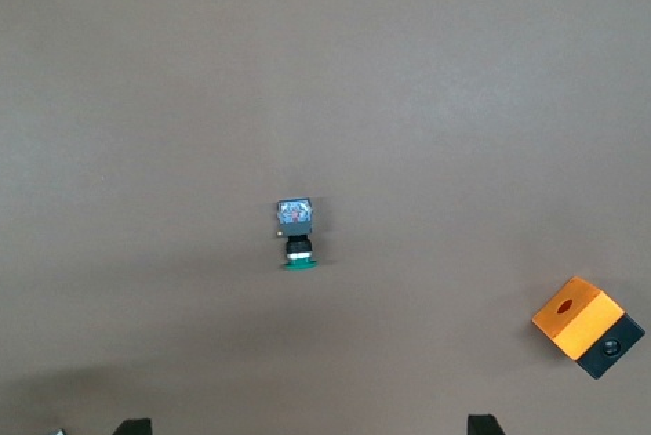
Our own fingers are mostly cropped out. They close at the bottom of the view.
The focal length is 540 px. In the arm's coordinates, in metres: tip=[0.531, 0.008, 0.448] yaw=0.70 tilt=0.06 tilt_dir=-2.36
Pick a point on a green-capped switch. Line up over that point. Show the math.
Green-capped switch: pixel (297, 234)
Where the gripper would land: (359, 235)
Gap right in the picture ≈ -0.067 m
Gap up in the picture ≈ 0.006 m
Picture right, in the arm's axes = (cos(yaw), sin(yaw)) = (cos(0.70), sin(0.70)) = (0.765, 0.644)
Picture up, in the arm's axes = (-sin(yaw), cos(yaw)) = (-0.644, 0.765)
Move = gap right × picture right + gap up × picture up = -0.067 × (0.765, 0.644) + 0.006 × (-0.644, 0.765) = (-0.055, -0.039) m
Target = tip + move = (0.531, 0.008) + (-0.055, -0.039) = (0.476, -0.031) m
Length of the move = √((-0.055)² + (-0.039)²) = 0.067 m
Already lined up (within 0.02 m)? 0.067 ≥ 0.02, so no
